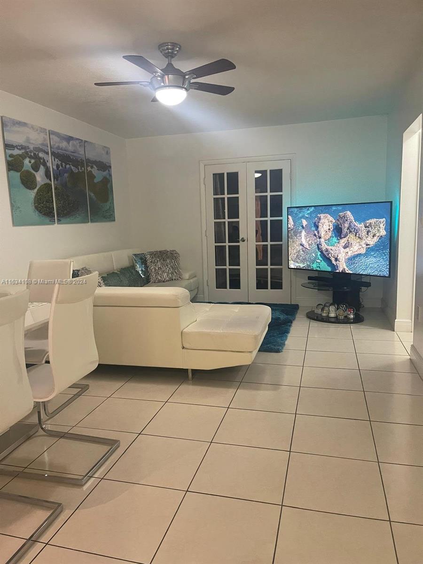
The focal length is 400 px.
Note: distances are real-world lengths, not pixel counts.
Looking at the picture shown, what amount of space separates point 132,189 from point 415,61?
412cm

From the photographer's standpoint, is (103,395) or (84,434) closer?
(84,434)

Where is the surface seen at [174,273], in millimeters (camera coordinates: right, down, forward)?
(-508, -120, 5574)

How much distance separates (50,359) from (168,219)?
4.44 m

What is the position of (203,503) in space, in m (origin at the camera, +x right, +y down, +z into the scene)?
(-0.03, 0.99, 1.82)

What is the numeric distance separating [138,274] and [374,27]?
11.8 ft

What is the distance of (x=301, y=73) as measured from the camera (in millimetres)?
3535

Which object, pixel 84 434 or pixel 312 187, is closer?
pixel 84 434

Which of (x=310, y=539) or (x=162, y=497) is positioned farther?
(x=162, y=497)

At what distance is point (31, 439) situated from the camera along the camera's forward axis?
243cm

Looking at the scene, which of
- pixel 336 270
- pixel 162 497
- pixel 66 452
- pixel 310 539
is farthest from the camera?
pixel 336 270

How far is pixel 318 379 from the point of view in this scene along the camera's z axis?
10.3 feet

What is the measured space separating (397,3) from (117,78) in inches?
87.5

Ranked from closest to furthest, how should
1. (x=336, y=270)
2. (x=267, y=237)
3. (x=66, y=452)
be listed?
1. (x=66, y=452)
2. (x=336, y=270)
3. (x=267, y=237)

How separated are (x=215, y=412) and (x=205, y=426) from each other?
0.19 metres

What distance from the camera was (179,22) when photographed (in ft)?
8.50

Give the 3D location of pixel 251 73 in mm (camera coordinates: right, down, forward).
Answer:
(345, -1810, 3512)

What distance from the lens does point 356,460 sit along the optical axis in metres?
2.09

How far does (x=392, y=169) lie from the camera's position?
4770 mm

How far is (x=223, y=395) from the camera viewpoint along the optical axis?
9.62 ft

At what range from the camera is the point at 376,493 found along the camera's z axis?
1.84 meters

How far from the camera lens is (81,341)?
7.16 ft

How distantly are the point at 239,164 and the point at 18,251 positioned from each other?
326cm
